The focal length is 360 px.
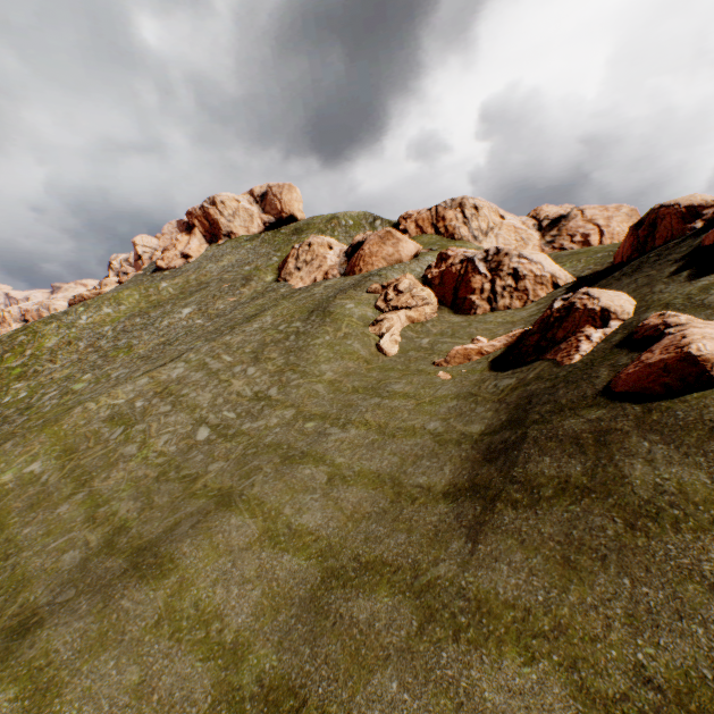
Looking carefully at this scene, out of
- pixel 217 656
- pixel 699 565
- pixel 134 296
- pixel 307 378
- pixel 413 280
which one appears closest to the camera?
pixel 699 565

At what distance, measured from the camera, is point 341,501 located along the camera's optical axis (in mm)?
12278

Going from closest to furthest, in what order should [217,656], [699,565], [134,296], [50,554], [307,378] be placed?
[699,565] < [217,656] < [50,554] < [307,378] < [134,296]

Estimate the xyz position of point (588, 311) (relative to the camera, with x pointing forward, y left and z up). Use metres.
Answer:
(15.59, -9.94, 1.96)

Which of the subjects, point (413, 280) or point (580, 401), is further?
point (413, 280)

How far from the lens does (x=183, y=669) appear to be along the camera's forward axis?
26.5 ft

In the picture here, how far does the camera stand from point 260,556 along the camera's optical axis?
1072cm

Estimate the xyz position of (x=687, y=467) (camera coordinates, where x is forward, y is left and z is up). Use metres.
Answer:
(7.74, -7.03, -2.34)

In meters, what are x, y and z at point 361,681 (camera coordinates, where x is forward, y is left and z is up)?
(6.78, -0.08, -6.04)

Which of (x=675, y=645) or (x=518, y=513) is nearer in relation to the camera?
(x=675, y=645)

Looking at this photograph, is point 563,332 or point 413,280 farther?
point 413,280

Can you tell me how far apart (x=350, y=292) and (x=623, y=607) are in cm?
3090

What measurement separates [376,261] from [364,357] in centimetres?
2011

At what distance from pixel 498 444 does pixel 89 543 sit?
15.7 meters

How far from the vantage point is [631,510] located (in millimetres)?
7502

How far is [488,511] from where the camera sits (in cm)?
921

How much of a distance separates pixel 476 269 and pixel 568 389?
21742 mm

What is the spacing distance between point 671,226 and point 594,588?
25204 mm

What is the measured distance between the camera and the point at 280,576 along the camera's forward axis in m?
9.98

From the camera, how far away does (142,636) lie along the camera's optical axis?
9023 mm

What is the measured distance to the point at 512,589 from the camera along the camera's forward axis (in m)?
7.27

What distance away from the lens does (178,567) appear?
10.9m

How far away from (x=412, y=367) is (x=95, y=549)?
1735 centimetres
